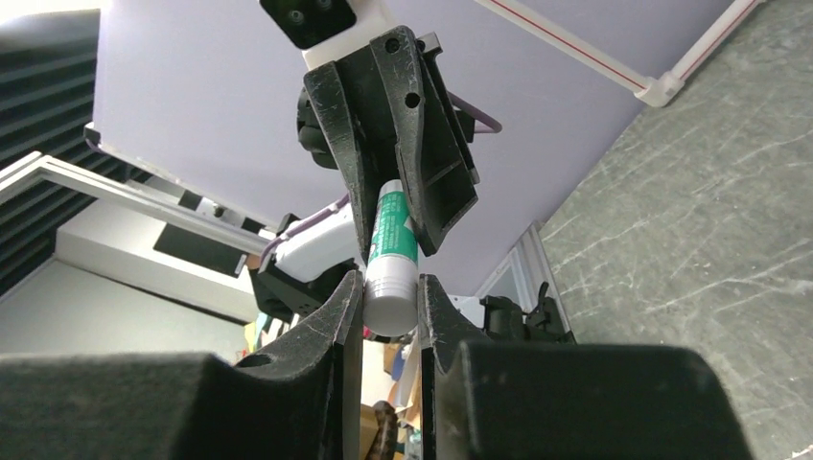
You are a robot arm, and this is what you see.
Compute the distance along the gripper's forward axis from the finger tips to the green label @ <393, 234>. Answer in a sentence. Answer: The remaining forward travel before the fingers are even with the green label @ <393, 234> is 0.022 m.
